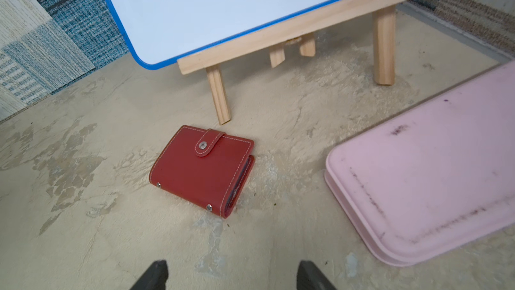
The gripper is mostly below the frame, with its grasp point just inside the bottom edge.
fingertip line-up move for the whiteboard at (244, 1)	0.009m right, then 0.115m up
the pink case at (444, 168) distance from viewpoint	0.148m
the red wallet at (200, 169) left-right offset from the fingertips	0.035m left
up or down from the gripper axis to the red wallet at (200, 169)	down
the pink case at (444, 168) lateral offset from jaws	0.145m right
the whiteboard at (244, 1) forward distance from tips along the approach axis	0.172m
